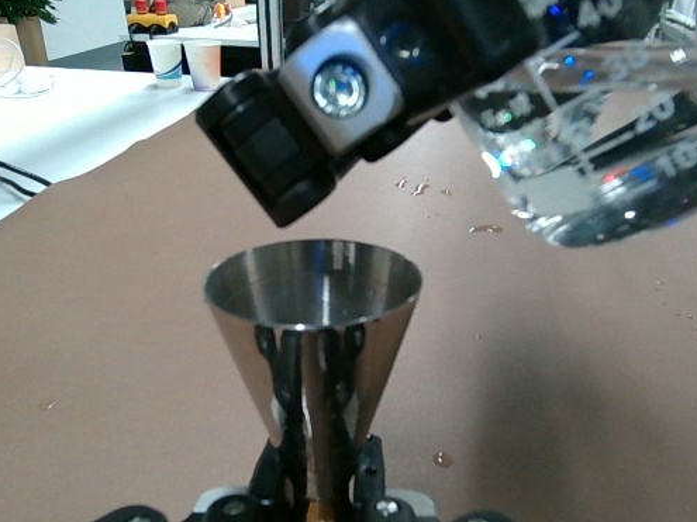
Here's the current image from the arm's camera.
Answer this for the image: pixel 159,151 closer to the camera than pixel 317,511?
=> no
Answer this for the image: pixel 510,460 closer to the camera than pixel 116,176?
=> yes
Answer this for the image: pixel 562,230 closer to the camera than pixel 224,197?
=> yes
